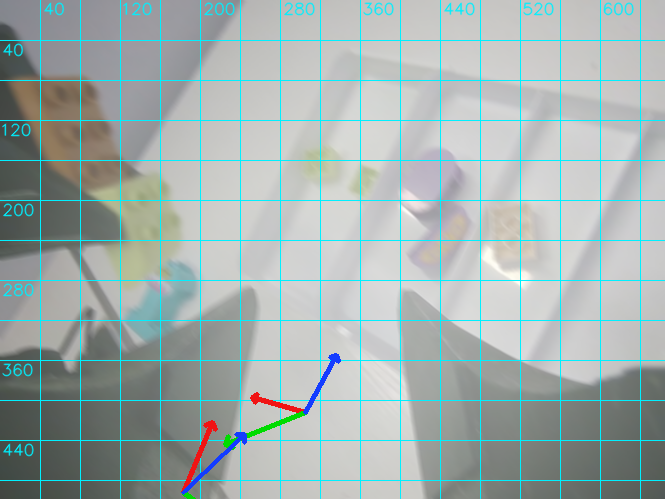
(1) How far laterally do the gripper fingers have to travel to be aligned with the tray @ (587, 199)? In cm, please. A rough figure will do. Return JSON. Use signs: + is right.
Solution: {"right_cm": 20}
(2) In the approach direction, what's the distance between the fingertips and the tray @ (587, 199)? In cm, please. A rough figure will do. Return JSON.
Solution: {"value_cm": 16}
